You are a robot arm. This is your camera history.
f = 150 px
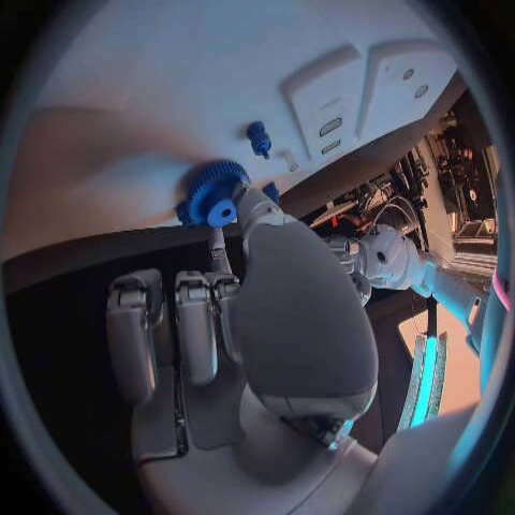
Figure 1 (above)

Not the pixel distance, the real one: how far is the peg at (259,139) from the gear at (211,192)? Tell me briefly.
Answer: Close to 5.7 cm.
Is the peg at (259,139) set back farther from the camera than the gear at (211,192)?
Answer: No.
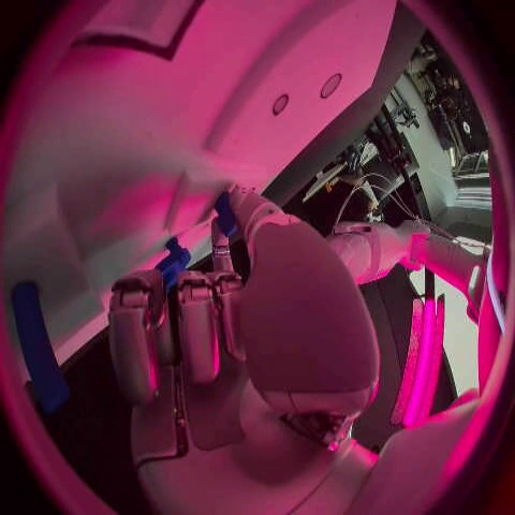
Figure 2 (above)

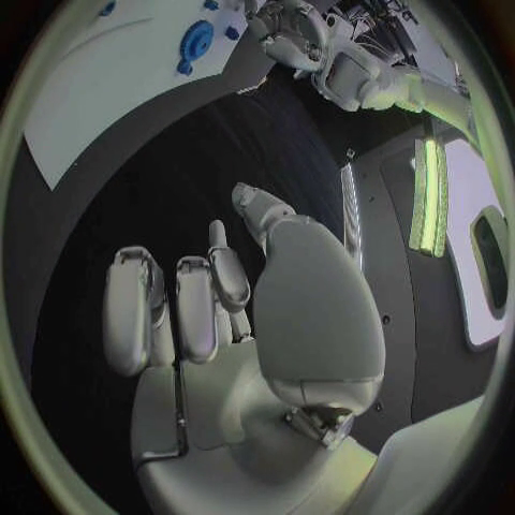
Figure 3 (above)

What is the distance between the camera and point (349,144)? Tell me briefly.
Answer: About 205.9 cm from the camera.
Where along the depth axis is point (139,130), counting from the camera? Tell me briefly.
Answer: Maybe 17.0 cm.
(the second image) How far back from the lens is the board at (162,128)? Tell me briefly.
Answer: 4.4 cm.
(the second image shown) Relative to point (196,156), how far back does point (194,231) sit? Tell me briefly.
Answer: Around 9.0 cm, I think.
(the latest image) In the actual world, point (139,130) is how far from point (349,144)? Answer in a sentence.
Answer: I'd say 315.9 cm.
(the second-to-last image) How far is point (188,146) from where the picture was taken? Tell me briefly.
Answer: Approximately 6.1 cm.
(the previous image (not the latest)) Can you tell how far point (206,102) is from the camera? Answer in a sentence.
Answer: The camera is 4.7 cm from point (206,102).
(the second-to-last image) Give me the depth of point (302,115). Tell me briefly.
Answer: Maybe 9.1 cm.
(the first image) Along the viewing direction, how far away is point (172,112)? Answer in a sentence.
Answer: I'd say 5.2 cm.
